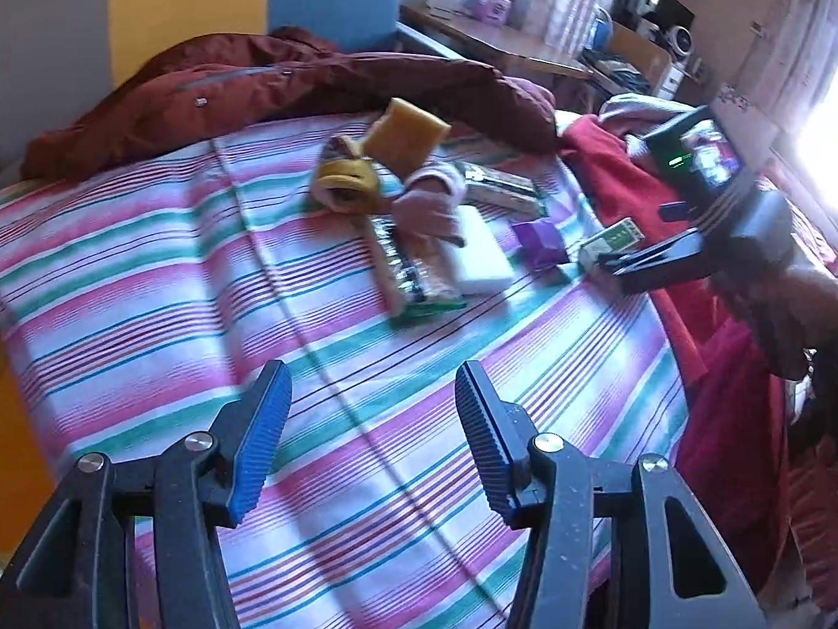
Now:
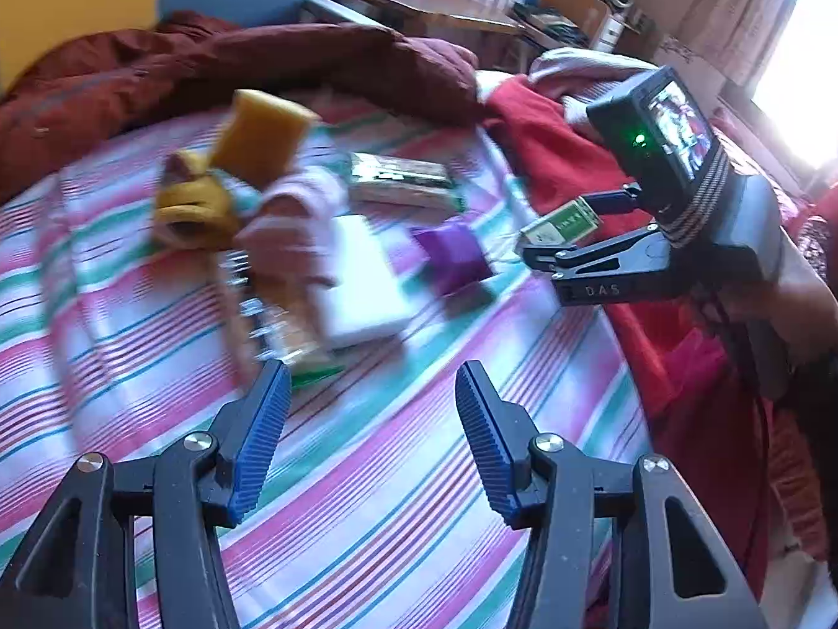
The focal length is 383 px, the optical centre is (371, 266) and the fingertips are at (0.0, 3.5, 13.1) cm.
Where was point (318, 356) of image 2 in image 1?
[449, 294]
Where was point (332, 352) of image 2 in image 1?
[460, 293]
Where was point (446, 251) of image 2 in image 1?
[538, 238]
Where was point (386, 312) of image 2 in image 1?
[497, 272]
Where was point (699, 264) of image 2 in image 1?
[721, 252]
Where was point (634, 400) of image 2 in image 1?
[675, 371]
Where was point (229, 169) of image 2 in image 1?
[375, 157]
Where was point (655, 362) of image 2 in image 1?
[690, 342]
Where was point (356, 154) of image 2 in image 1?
[467, 163]
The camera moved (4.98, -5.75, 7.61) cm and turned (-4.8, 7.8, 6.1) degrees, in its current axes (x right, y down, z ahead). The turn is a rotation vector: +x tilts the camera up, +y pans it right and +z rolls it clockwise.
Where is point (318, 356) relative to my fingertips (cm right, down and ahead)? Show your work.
Same point in image 1: (449, 294)
Lens distortion: small
Corrected for the turn = (449, 294) rotated by (4.8, -7.8, -6.1) degrees = (397, 256)
Parallax in y = 256 - 356 = -100 px
Pixels from centre = 256 - 266 = -10 px
Depth = (focal length · move down - pixels from centre · move ahead) / parallax = (383 · (-5.75) - (-10) · 7.61) / (-100) = (-2202.25 - (-76.1)) / (-100) = -2126.15 / (-100) = 21.3 cm
Right of the camera = (x - centre x) · depth / focal length = (318 - 371) · 21.3 / 383 = -2.9 cm
Down from the camera = (y - centre y) · depth / focal length = (356 - 266) · 21.3 / 383 = 5.0 cm
From the fingertips = (right, down, depth) - fingertips = (-2.9, 5.0, 21.3) - (0.0, 3.5, 13.1) = (-2.9, 1.5, 8.2) cm
Would closing now pinch that exact spot? no
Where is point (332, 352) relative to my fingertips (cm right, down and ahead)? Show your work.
Same point in image 1: (460, 293)
Lens distortion: small
Corrected for the turn = (460, 293) rotated by (4.8, -7.8, -6.1) degrees = (407, 254)
Parallax in y = 254 - 352 = -98 px
Pixels from centre = 254 - 266 = -12 px
Depth = (focal length · move down - pixels from centre · move ahead) / parallax = (383 · (-5.75) - (-12) · 7.61) / (-98) = (-2202.25 - (-91.32)) / (-98) = -2110.93 / (-98) = 21.5 cm
Right of the camera = (x - centre x) · depth / focal length = (332 - 371) · 21.5 / 383 = -2.2 cm
Down from the camera = (y - centre y) · depth / focal length = (352 - 266) · 21.5 / 383 = 4.8 cm
From the fingertips = (right, down, depth) - fingertips = (-2.2, 4.8, 21.5) - (0.0, 3.5, 13.1) = (-2.2, 1.3, 8.4) cm
Would closing now pinch that exact spot? no
